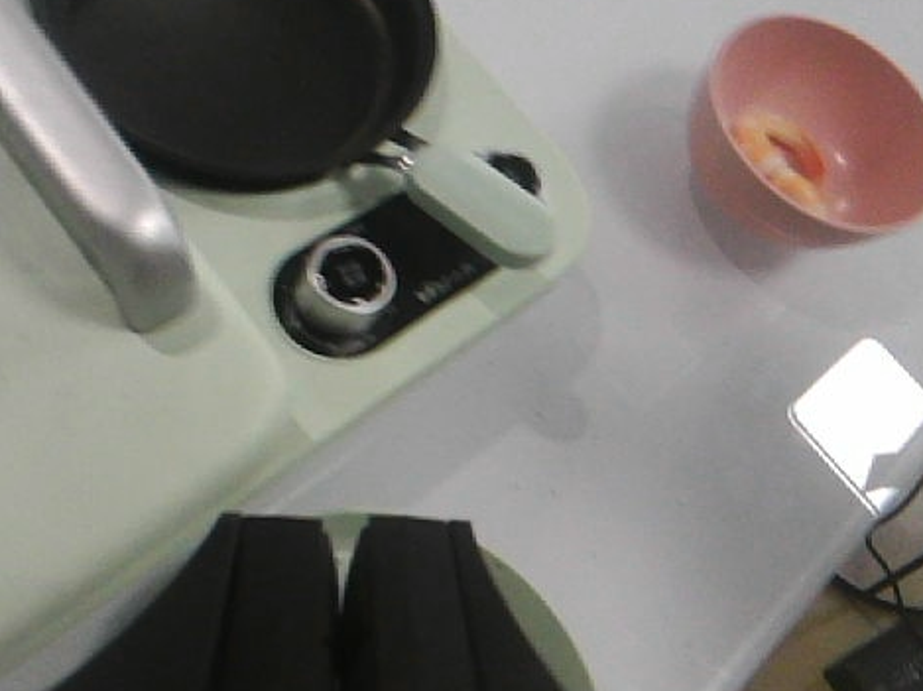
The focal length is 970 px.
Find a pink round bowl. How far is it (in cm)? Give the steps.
Location: (801, 71)
Opposite edges: (709, 69), (922, 211)
Size in the image = √((922 - 709)² + (211 - 69)²) = 256 px
Real size ≈ 13.6 cm
Distance from the camera = focal length × real size / size in the image = 970 × 13.6 / 256 = 51.5 cm
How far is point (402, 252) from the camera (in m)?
0.384
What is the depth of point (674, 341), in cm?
47.9
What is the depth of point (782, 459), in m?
0.466
